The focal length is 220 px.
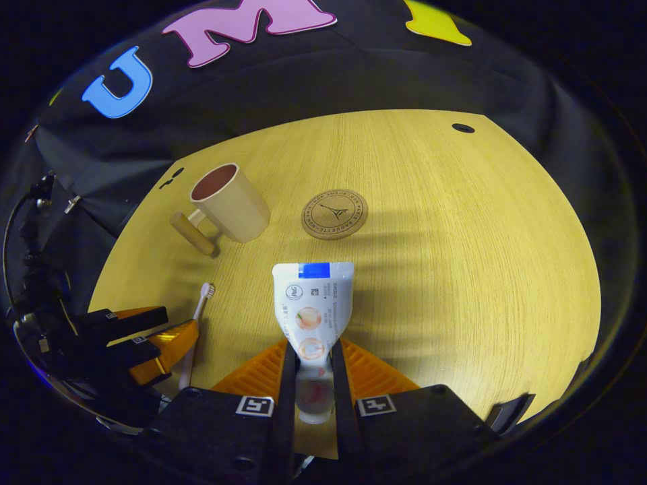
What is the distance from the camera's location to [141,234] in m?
0.433

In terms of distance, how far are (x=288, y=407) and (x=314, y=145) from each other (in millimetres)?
471

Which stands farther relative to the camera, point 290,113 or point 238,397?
point 290,113

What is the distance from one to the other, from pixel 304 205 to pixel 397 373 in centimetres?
27.4

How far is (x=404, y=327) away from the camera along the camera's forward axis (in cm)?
18.0

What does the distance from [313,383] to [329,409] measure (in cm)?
3.0

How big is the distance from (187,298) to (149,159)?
2.397ft

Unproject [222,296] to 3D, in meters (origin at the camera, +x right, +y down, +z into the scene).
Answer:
(-0.132, 0.080, 0.255)

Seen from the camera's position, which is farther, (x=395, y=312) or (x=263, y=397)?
(x=395, y=312)

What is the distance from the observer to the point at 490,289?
0.172m

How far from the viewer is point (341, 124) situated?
45.1 centimetres

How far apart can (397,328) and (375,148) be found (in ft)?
1.109

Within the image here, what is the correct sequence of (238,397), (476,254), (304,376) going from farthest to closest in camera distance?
(476,254) → (304,376) → (238,397)

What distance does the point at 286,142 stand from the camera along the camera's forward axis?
1.514ft

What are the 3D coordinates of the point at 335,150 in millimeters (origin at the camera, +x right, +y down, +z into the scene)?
(26, -201, 383)

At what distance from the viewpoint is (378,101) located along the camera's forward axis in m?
0.430

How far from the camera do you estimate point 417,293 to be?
19.6cm

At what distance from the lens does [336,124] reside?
1.497 feet

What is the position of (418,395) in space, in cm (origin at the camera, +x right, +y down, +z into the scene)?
(4.0, 7.0, 6.1)

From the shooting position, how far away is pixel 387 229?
0.251 metres

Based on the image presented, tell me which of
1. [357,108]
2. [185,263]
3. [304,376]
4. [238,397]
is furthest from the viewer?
[357,108]

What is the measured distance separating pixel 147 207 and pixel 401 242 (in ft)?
2.420

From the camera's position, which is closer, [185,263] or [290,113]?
[185,263]
